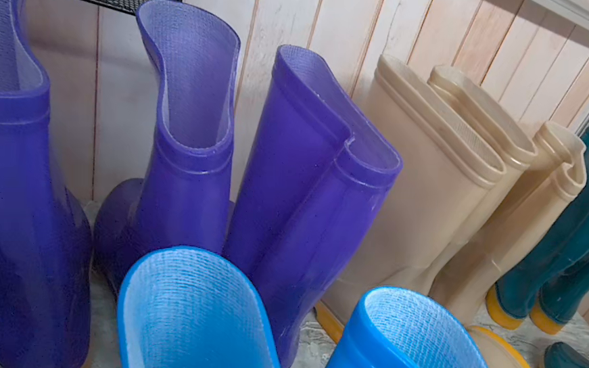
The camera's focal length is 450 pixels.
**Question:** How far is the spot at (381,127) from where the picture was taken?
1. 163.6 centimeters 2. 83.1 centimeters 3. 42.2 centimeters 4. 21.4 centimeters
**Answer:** 3

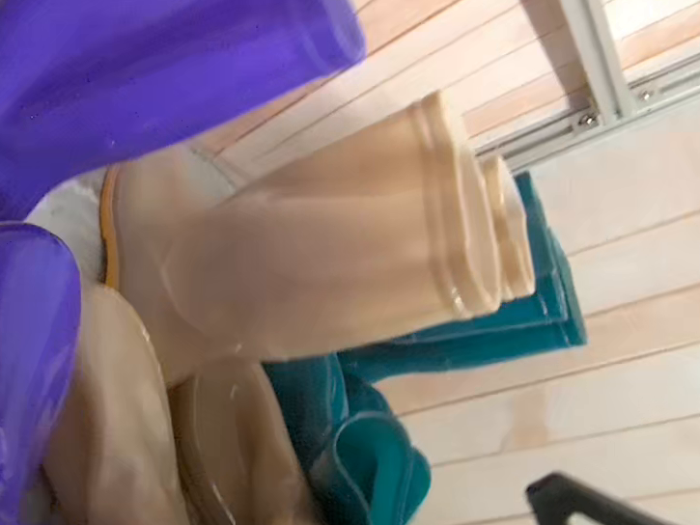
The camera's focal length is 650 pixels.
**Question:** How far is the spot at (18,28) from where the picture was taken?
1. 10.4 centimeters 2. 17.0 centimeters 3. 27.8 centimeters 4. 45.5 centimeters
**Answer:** 3

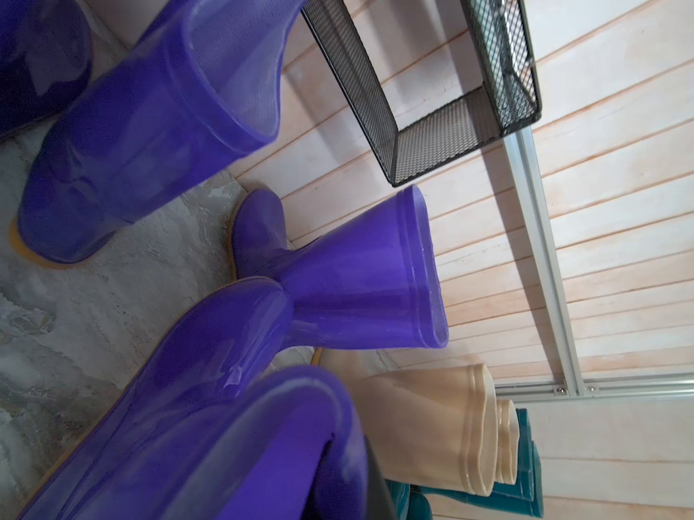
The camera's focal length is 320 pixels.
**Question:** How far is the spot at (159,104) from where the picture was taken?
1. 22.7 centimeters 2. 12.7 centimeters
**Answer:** 2

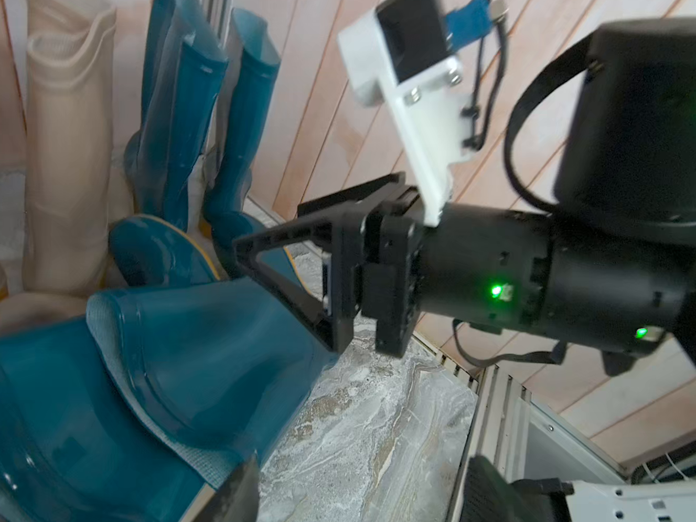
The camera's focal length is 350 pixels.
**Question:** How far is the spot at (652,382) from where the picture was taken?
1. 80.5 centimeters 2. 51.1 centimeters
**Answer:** 2

